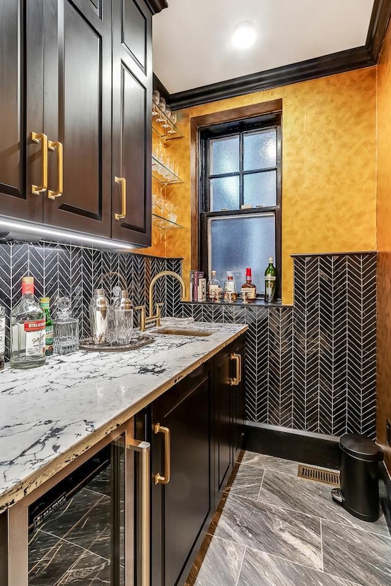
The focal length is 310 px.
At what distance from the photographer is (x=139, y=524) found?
84 centimetres

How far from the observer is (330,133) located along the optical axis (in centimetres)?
217

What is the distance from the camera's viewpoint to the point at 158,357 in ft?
4.19

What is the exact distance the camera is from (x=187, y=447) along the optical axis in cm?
117

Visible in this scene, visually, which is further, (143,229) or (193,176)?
(193,176)

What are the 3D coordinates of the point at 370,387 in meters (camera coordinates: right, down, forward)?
(1.14, 0.62, 2.08)

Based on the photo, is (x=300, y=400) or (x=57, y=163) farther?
(x=300, y=400)

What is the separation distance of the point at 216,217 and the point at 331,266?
1.01 m

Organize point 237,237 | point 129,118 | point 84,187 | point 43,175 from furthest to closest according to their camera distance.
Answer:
point 237,237 → point 129,118 → point 84,187 → point 43,175

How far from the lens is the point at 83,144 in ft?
3.74

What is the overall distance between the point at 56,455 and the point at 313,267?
201 cm

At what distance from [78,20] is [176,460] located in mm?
1610

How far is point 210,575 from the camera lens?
1.33m

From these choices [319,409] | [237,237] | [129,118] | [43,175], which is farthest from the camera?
[237,237]

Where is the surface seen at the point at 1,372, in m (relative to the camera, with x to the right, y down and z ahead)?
(-0.67, 0.27, 1.05)

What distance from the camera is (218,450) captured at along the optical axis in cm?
157

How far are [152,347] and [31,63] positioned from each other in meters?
1.15

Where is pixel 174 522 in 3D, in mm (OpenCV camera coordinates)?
(-71, 777, 1057)

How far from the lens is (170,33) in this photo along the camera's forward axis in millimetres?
1883

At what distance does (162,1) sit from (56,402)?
2033mm

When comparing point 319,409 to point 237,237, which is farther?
point 237,237

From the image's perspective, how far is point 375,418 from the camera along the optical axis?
6.72 feet

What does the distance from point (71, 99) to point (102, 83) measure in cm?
24
